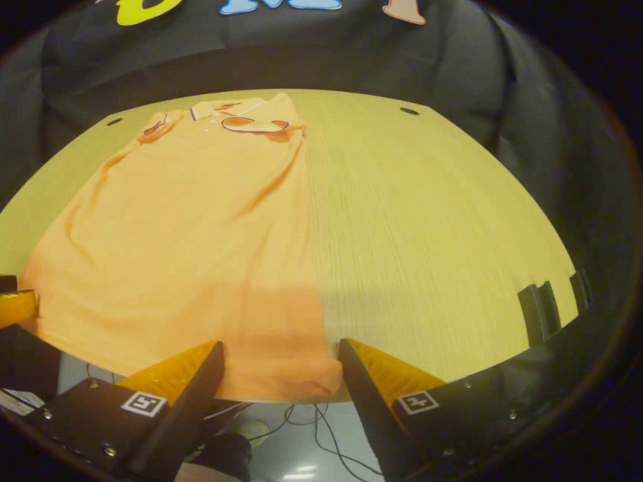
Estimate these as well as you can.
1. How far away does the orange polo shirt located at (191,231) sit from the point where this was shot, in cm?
About 18.9 cm.
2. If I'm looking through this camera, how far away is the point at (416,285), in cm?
Its depth is about 18.6 cm.
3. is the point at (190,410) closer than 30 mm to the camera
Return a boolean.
false
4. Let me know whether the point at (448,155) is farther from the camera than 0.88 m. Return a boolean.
false
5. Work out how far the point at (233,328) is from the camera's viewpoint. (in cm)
It's roughly 14.2 cm from the lens.
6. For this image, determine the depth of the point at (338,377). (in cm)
Approximately 12.8 cm.
